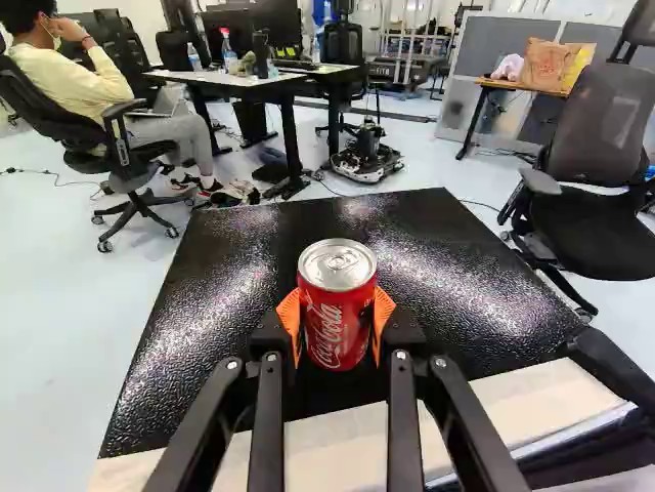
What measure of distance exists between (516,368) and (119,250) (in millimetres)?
2004

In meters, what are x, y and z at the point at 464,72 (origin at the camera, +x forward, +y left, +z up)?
(2.576, -1.368, 1.964)

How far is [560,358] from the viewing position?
22.6cm

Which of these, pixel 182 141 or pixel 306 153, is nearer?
pixel 182 141

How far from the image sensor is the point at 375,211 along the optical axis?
0.413 meters

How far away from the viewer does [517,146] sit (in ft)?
8.985

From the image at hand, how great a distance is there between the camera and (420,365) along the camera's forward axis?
0.127m

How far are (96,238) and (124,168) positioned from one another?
69.6 cm

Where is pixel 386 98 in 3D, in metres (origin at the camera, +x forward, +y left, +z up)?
(4.655, -0.956, 3.004)

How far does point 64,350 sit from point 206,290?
1.333 metres

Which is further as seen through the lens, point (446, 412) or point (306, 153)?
point (306, 153)

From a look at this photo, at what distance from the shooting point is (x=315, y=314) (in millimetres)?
167

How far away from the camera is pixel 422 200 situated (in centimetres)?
44.2

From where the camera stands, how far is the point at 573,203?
1.074m

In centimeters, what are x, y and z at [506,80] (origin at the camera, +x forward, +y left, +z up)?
(230.9, -163.8, 169.1)

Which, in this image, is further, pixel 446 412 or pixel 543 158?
pixel 543 158

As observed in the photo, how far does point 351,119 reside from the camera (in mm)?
3547

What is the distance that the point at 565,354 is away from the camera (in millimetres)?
228

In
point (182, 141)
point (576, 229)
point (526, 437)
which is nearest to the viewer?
point (526, 437)

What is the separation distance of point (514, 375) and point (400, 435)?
180 millimetres

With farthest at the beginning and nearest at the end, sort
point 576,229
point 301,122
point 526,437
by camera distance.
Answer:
point 301,122 > point 576,229 > point 526,437

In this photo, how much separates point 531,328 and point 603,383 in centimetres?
6.7

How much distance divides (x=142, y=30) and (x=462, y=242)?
6.674m
